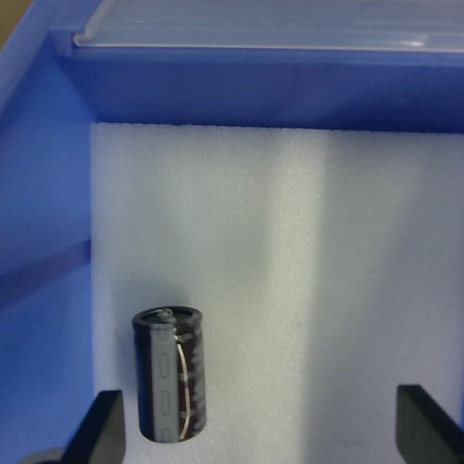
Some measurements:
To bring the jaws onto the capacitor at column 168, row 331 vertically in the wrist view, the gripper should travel 0.4 in up.
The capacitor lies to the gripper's left.
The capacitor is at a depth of 7.8 in.
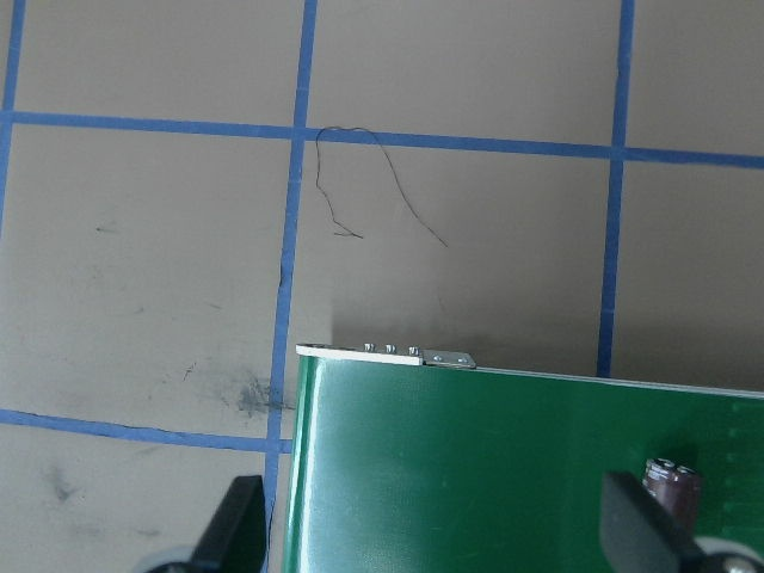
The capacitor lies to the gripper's right.
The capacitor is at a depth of 12.8 in.
